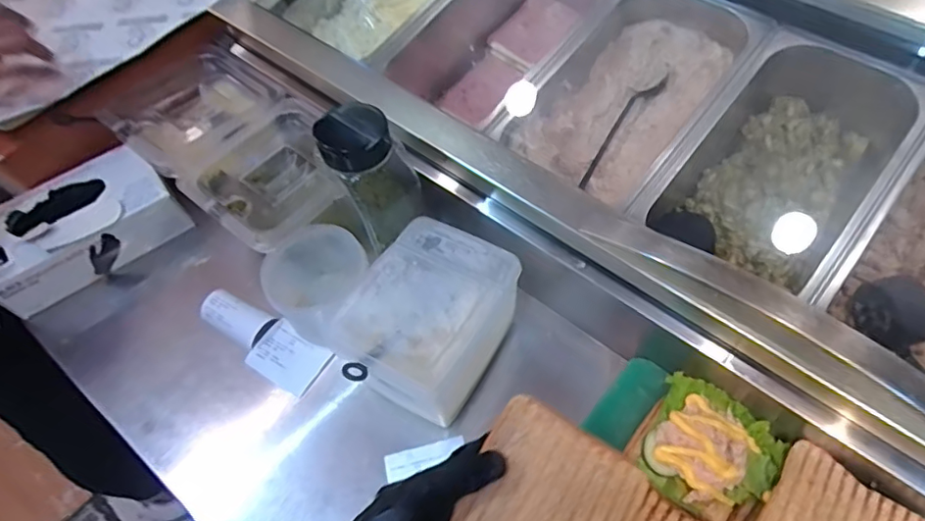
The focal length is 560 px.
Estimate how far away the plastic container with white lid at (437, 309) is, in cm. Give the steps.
Endpoints: (474, 235), (379, 393)
Physical size ≈ 17.5 cm
Size in the image = √((474 − 379)² + (393 − 235)²) = 184 px
Distance from the camera = focal length × physical size ÷ size in the image = 560 × 17.5 ÷ 184 = 53.3 cm
